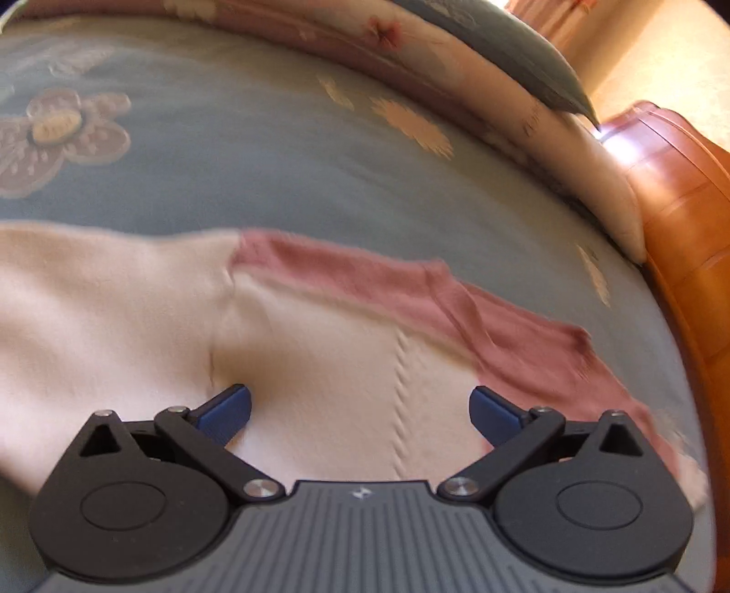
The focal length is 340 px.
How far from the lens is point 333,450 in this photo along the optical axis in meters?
0.144

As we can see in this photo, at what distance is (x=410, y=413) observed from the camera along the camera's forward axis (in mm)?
176

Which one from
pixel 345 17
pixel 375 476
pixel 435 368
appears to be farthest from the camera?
pixel 345 17

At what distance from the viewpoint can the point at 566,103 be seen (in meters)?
0.539

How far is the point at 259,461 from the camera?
12.2 centimetres

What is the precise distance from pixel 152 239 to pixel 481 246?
293mm

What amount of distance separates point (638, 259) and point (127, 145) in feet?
3.680

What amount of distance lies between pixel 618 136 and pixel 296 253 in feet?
5.076

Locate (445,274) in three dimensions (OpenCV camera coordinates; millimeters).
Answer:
(62, -25, 248)

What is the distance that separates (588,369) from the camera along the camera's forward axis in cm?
29.2

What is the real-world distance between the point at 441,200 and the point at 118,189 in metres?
0.302

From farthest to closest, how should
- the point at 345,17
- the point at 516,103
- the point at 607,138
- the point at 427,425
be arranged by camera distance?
the point at 607,138
the point at 516,103
the point at 345,17
the point at 427,425

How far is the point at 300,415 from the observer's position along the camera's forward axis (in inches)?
5.69

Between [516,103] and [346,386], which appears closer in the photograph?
[346,386]

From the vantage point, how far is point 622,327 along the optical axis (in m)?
0.435

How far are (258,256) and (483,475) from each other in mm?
151

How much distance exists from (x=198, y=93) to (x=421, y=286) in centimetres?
29.1

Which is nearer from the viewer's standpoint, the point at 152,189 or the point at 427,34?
the point at 152,189

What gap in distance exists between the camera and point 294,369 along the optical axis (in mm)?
155

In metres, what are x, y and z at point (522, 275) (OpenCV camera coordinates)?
(0.173, -0.034, 0.337)

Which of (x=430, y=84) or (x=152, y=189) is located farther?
(x=430, y=84)

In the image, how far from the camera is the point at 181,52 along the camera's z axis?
309mm

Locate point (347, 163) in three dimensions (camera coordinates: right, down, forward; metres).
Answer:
(-0.013, -0.135, 0.297)
